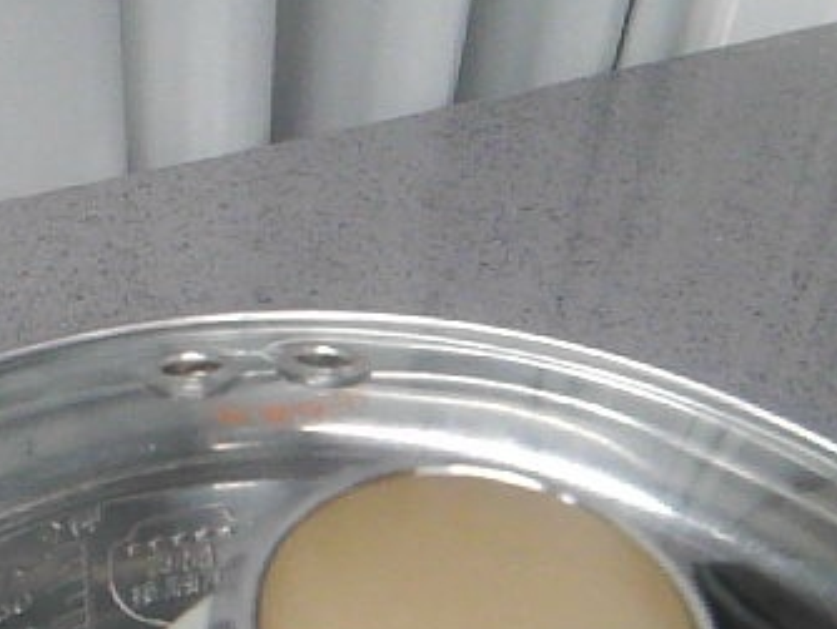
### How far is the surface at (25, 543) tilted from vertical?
29°

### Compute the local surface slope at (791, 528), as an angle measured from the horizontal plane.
36°

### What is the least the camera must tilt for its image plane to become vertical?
35°

